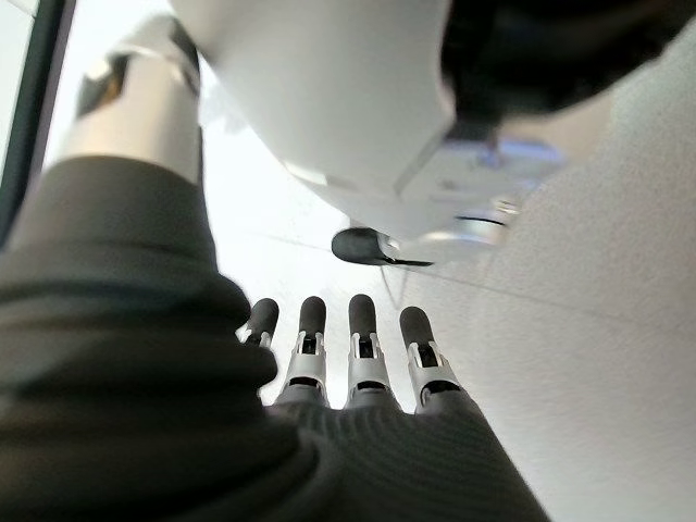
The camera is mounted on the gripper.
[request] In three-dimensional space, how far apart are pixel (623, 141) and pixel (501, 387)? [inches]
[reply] About 18 inches.
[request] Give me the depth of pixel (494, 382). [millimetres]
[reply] About 628 millimetres.
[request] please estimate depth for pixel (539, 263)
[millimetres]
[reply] About 610 millimetres.
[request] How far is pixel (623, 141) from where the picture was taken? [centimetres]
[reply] About 59 centimetres.
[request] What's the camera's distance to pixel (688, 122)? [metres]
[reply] About 0.58 metres.
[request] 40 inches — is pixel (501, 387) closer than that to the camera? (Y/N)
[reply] Y.
